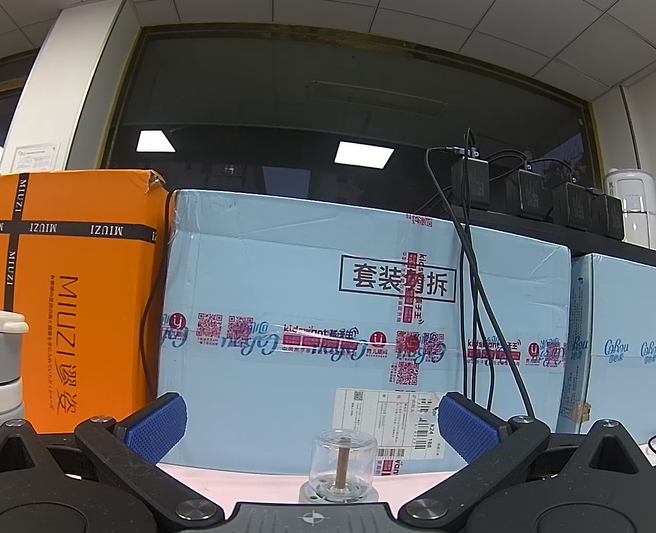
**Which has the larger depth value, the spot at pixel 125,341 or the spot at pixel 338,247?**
The spot at pixel 338,247

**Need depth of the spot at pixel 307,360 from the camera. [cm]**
38.0 centimetres

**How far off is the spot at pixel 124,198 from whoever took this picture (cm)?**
34.0 centimetres

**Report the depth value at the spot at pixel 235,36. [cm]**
222.3 centimetres

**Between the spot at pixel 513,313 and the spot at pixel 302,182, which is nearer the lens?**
The spot at pixel 513,313

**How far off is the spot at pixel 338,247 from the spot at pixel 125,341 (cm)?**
23.2 centimetres

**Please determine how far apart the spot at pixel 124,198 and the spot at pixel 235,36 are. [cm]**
241.5 centimetres

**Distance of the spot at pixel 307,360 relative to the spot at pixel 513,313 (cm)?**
24.5 centimetres

